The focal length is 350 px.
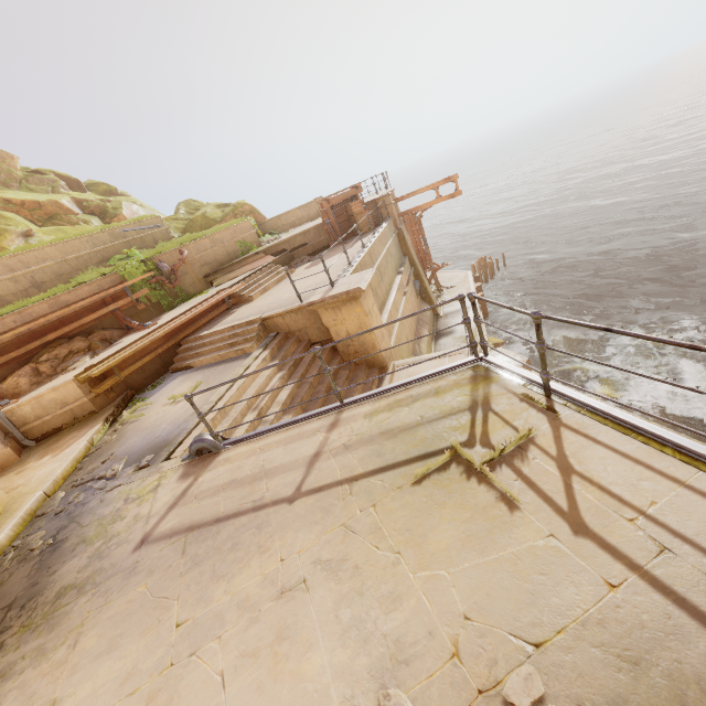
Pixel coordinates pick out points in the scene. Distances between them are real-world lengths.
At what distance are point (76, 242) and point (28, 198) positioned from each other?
9693mm

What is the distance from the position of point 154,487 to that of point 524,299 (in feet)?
77.6

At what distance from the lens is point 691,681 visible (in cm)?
178

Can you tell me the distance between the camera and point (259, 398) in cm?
767

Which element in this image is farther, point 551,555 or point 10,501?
point 10,501

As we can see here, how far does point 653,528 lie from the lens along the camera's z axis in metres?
2.41

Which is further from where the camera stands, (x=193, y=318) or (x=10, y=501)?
(x=193, y=318)

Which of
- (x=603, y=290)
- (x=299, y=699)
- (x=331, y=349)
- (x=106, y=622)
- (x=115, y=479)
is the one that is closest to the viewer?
(x=299, y=699)

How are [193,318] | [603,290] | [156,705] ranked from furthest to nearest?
1. [603,290]
2. [193,318]
3. [156,705]

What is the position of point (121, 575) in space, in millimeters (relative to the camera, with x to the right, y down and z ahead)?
(-2556, 2458, 3904)

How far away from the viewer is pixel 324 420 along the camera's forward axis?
5.09m

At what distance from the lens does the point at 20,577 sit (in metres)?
4.54

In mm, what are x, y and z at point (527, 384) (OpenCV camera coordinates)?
(2051, 369, 4141)

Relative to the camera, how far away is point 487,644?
86.6 inches

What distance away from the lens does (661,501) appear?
254 cm

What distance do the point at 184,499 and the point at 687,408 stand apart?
14.4 metres

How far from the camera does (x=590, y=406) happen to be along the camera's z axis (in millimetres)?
3469

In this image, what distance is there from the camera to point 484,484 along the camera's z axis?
3.20 meters

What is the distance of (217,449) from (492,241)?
39.0m

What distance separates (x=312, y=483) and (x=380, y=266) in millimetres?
10863

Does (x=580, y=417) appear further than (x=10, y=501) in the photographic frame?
No

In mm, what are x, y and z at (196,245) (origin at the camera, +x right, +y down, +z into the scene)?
(-6536, -4504, 14781)

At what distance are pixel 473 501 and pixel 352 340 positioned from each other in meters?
6.31
